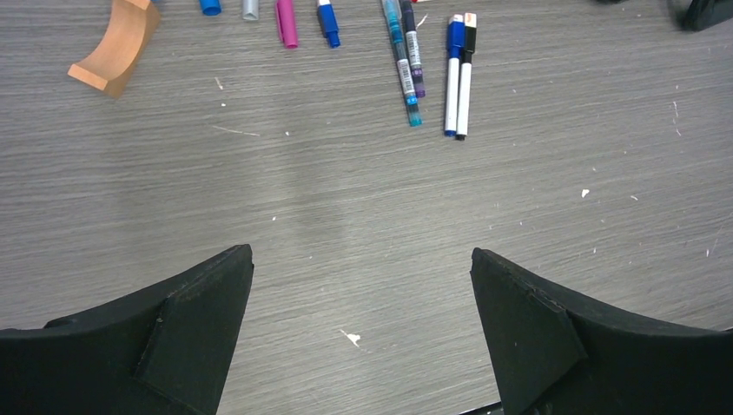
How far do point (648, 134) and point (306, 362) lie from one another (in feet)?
1.41

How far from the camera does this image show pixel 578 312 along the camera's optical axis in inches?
3.13

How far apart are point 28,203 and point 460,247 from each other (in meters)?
0.35

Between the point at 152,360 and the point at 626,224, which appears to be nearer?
the point at 152,360

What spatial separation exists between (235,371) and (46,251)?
17.1 cm

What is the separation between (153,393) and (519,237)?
354 millimetres

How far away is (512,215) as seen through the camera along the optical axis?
0.37 meters

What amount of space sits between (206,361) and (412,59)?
30.3 cm

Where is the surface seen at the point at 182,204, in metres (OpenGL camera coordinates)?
(-0.148, 0.002, -0.301)

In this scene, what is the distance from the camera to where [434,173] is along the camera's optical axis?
0.35m

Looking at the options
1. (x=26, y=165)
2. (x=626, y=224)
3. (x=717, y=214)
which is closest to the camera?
(x=26, y=165)

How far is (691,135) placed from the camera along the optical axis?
0.42 m

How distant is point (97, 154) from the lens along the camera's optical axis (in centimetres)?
28.7

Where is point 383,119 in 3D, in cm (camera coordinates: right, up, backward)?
(1.5, 7.9, -33.9)

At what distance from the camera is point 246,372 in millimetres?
315

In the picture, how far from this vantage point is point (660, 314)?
416 mm

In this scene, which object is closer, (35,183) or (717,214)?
(35,183)

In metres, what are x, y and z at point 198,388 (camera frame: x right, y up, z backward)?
(-0.046, -0.049, -0.101)

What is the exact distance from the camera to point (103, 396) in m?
0.07

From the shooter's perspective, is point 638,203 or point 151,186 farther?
point 638,203

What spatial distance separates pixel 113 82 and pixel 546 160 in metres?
0.39

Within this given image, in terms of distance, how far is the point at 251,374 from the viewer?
1.036 feet

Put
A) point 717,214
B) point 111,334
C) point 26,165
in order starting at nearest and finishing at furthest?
point 111,334 < point 26,165 < point 717,214
